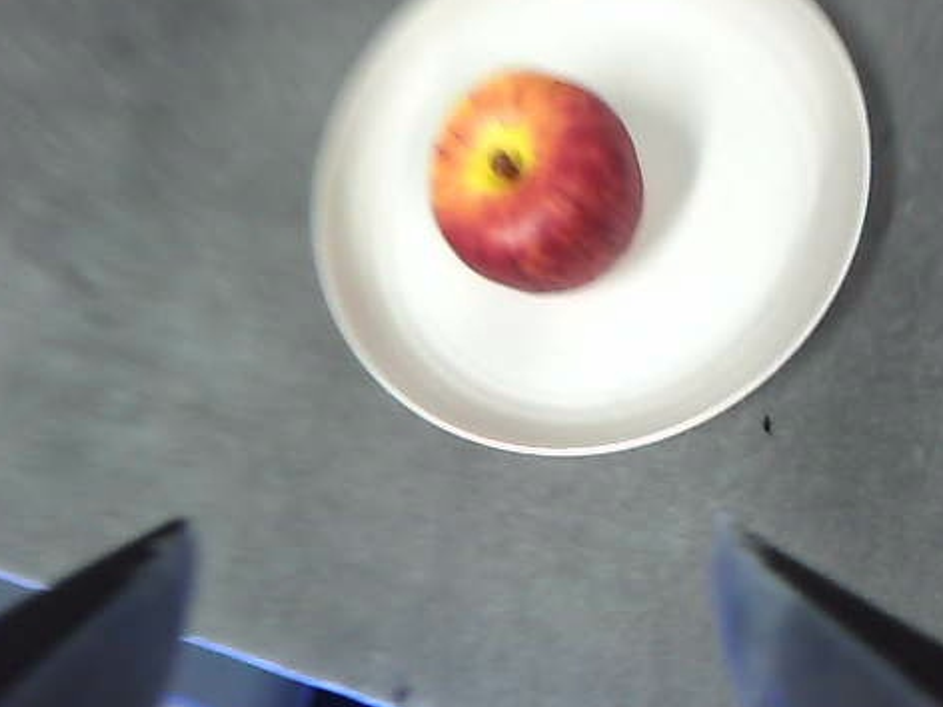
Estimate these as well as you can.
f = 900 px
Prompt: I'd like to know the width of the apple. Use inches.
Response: ~2.9 in

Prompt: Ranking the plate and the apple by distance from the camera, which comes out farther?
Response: the plate

